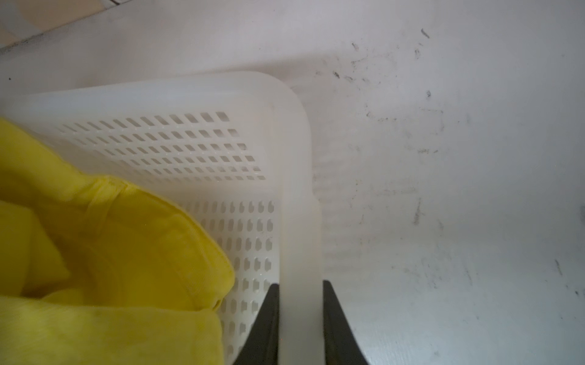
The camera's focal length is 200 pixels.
**How far does the spot at <345, 202> lie from the point of view of this shot, in centimetres?**
About 18.9 cm from the camera.

**Measure how much further back the spot at <409, 51> is relative to the spot at <444, 282>. Use centimetres.**
The spot at <409, 51> is 5.4 cm farther back.

**In terms of depth, which comes first from the camera: the spot at <238, 295> or the spot at <310, 239>?**
The spot at <310, 239>, it seems.

**What's the camera's distance to the spot at <63, 142>, in centimetres?**
14.8 cm or so.

**I'm wondering how far the spot at <238, 295> is from the spot at <345, 202>. Use centimetres.**
Somewhere around 12.3 cm.

